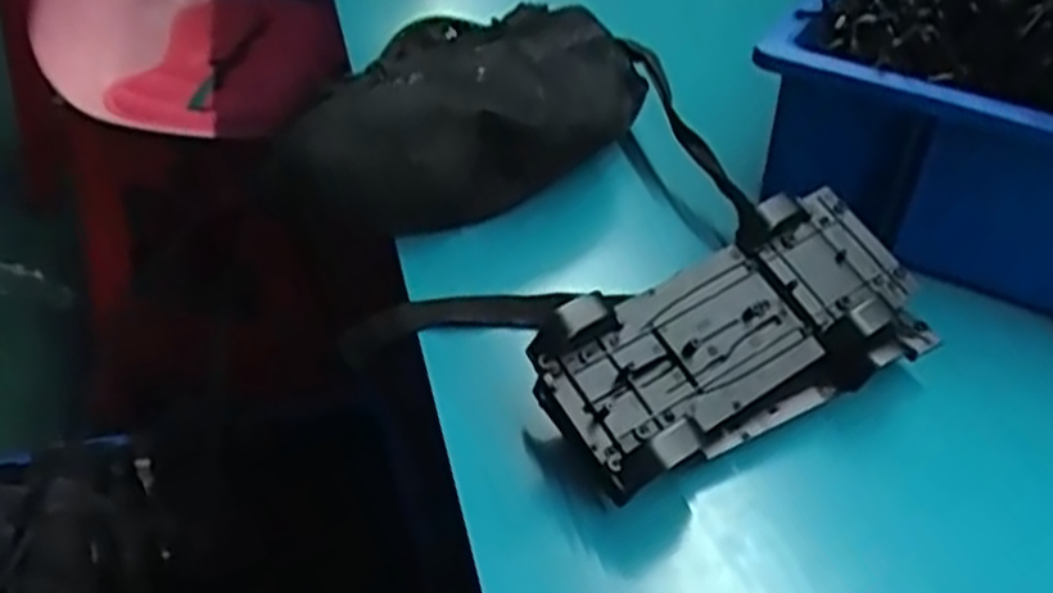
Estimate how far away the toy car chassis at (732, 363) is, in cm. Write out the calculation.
Endpoints: (553, 423), (891, 254)
Actual span ≈ 17.8 cm
Span in pixels = √((891 − 553)² + (423 − 254)²) = 378 px
Focal length ≈ 980 px
Depth = focal length × actual span / span in pixels = 980 × 17.8 / 378 = 46.1 cm
